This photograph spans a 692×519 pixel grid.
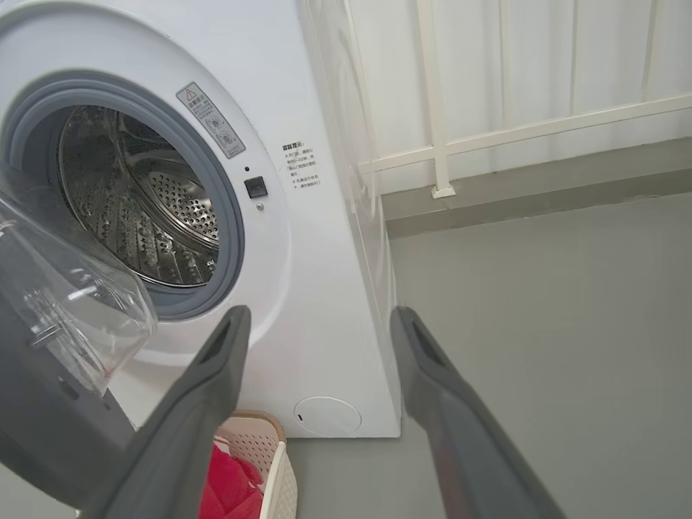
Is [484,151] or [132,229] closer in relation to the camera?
[132,229]

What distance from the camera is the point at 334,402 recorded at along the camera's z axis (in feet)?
1.638

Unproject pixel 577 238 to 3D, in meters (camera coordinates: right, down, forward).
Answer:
(0.564, -0.052, 0.904)

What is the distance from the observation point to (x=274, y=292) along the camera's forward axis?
43.4 cm

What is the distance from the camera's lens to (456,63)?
0.956 metres

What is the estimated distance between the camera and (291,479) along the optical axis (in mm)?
455

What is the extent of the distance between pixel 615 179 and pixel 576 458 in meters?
0.785

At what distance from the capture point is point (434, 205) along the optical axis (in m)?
1.047

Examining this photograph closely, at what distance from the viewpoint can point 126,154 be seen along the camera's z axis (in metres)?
0.660

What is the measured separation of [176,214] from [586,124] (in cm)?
107.2

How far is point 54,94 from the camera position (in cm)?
33.2

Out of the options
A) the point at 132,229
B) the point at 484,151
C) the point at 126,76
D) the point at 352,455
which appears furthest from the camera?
the point at 484,151

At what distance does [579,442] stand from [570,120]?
0.835 m

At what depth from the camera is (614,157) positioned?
1.070 metres

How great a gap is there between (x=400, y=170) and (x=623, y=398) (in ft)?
2.584

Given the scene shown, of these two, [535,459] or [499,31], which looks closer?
[535,459]

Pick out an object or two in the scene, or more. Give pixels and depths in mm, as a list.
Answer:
- basket [282,468]: 416 mm
- white railing [500,136]: 1003 mm

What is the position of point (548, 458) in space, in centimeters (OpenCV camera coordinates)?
(26.8, 26.5, 48.3)
